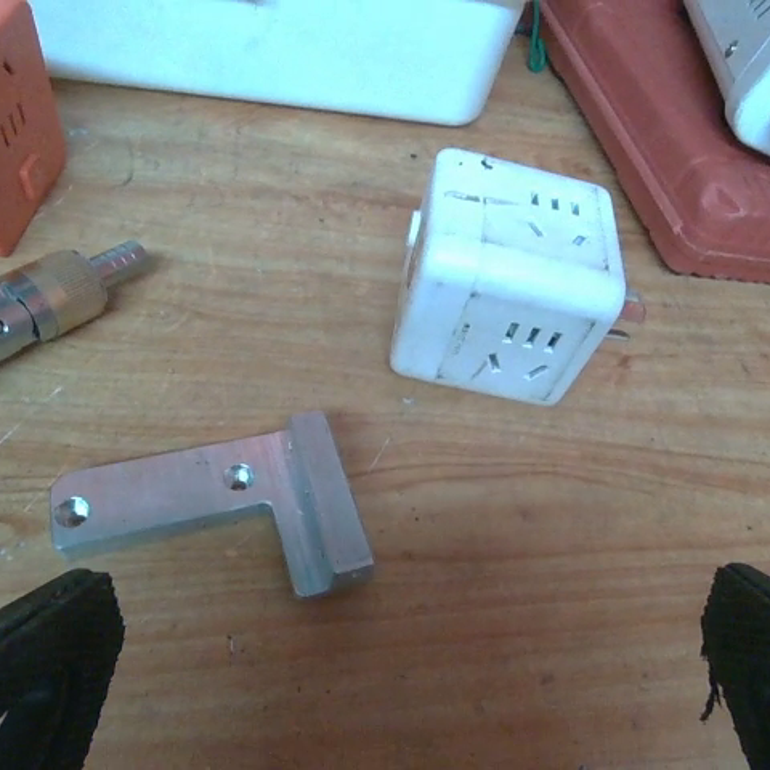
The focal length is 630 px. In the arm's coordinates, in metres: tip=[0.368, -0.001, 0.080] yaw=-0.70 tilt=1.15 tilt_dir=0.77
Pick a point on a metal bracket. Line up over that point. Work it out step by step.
Metal bracket: pixel (284, 474)
Going straight down, the gripper lands at: (348, 693)
Gap right in the picture ~ -0.022 m
Gap up in the picture ~ 0.051 m
Picture right, in the arm's axes = (cos(yaw), sin(yaw)) = (cos(-0.70), sin(-0.70)) = (0.765, -0.644)
Picture up, in the arm's axes = (-sin(yaw), cos(yaw)) = (0.644, 0.765)
Move = gap right * picture right + gap up * picture up = -0.022 * (0.765, -0.644) + 0.051 * (0.644, 0.765) = (0.016, 0.053) m
Target = tip + move = (0.368, -0.001) + (0.016, 0.053) = (0.384, 0.052) m
Distance to move = sqrt(0.016**2 + 0.053**2) = 0.055 m
Lined up to begin with (within 0.02 m)? 0.055 >= 0.02, so no
